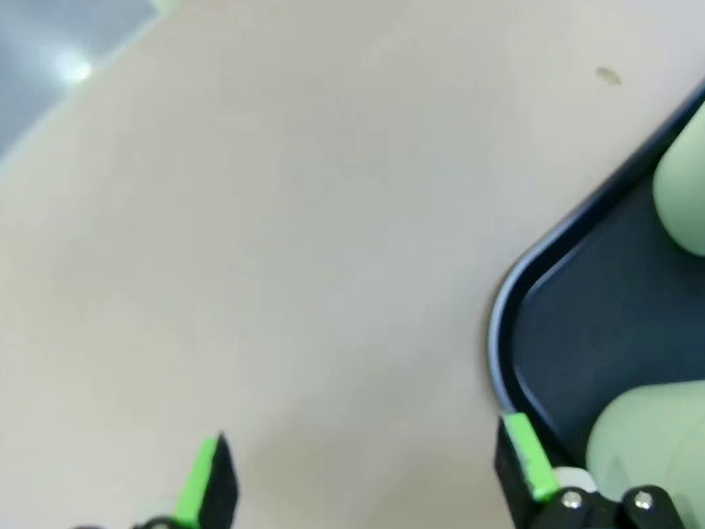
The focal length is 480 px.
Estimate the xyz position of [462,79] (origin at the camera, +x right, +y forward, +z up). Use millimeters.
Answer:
(63, 257, 105)

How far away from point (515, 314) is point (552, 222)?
52 millimetres

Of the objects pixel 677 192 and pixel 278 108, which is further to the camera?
pixel 278 108

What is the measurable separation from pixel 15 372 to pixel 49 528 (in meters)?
0.109

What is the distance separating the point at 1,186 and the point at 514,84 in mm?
363

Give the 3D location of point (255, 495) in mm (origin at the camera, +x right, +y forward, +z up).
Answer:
(-50, 231, -121)

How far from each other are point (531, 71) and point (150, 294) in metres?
0.254

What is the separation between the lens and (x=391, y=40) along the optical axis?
0.268 metres

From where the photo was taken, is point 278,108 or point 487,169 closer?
point 487,169

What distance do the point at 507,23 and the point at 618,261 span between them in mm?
154

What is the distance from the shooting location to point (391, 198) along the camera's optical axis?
25.0 cm

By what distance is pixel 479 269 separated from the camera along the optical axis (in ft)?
0.779

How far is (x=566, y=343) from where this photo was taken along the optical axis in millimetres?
223

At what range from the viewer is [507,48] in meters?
0.257

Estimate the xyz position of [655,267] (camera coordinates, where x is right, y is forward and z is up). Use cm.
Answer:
(16.1, 22.2, -0.2)

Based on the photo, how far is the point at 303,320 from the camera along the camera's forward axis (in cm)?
24.5

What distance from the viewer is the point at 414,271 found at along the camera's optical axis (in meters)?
0.241

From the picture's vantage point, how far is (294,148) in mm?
263

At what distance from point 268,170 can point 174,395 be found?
13.5 cm

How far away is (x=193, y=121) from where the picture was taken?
10.88 inches
